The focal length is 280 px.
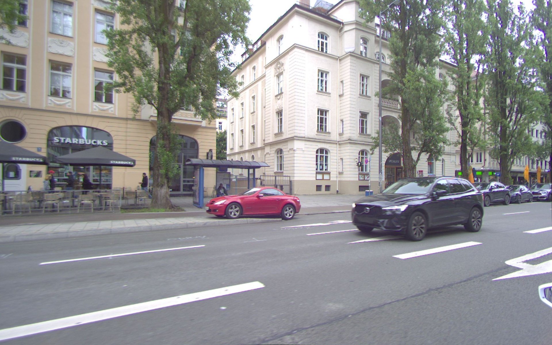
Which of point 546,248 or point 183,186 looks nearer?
point 546,248

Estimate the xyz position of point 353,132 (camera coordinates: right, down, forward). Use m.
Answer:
(7.93, -4.20, 29.64)

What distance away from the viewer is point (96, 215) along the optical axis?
10496 millimetres

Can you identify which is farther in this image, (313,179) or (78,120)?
(313,179)

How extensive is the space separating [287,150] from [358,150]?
791 centimetres

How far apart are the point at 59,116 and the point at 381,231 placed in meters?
20.7

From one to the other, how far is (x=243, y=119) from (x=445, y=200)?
116 ft

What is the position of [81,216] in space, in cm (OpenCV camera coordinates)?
(-712, 145, 1025)

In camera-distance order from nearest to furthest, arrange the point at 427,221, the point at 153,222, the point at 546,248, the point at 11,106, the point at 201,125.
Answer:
1. the point at 546,248
2. the point at 427,221
3. the point at 153,222
4. the point at 11,106
5. the point at 201,125

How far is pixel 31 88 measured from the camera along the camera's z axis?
1774cm

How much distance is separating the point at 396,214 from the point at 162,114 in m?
12.0

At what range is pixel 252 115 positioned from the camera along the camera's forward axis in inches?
1504

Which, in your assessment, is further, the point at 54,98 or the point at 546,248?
the point at 54,98

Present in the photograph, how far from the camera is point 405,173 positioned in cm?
2429

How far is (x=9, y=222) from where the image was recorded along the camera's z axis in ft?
28.3

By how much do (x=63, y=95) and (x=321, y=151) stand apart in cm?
2173

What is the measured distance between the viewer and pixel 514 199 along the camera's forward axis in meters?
21.9

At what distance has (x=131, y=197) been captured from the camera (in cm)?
1813

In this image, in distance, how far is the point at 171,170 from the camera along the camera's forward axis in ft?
46.9

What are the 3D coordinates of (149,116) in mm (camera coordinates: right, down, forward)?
(-9186, -4014, 20268)

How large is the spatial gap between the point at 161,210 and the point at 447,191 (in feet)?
36.3

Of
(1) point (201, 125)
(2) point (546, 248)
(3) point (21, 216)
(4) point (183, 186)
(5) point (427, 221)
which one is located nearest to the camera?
(2) point (546, 248)

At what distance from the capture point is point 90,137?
1931cm
